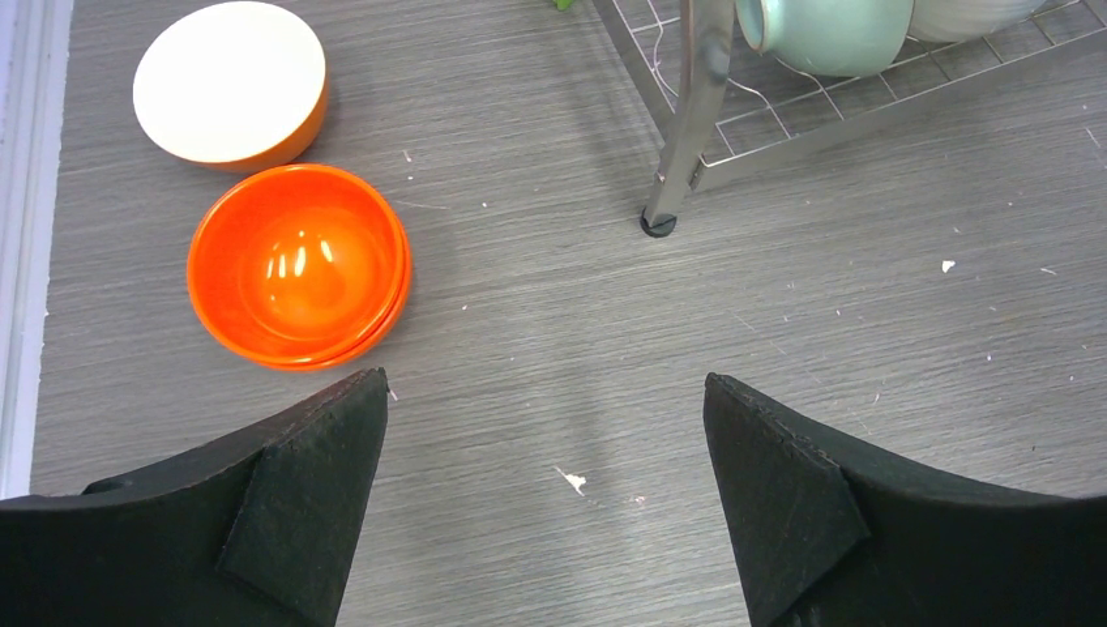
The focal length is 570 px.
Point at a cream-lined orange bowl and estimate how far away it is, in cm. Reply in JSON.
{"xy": [233, 90], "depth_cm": 35.0}
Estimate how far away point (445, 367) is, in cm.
34.9
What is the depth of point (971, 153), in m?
0.39
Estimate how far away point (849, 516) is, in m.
0.08
